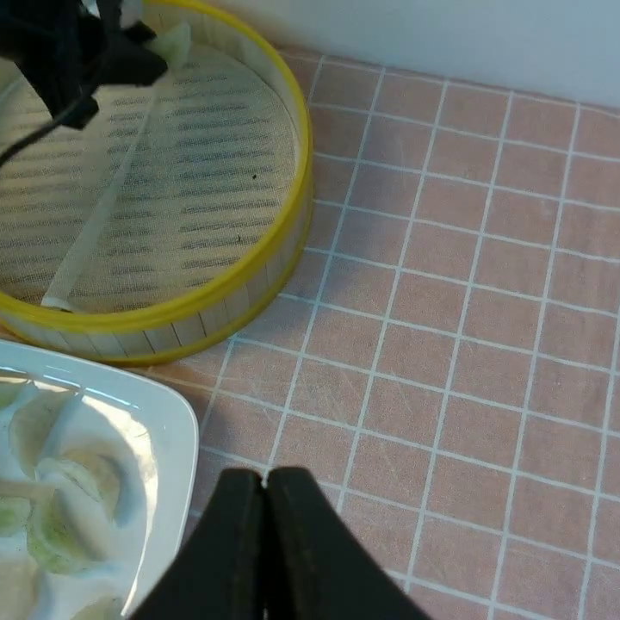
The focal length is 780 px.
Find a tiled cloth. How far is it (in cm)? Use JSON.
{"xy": [501, 364], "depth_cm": 51.2}
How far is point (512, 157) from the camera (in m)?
0.575
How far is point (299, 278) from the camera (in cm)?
55.2
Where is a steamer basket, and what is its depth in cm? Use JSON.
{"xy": [191, 261], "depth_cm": 52.4}
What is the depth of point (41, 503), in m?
0.476
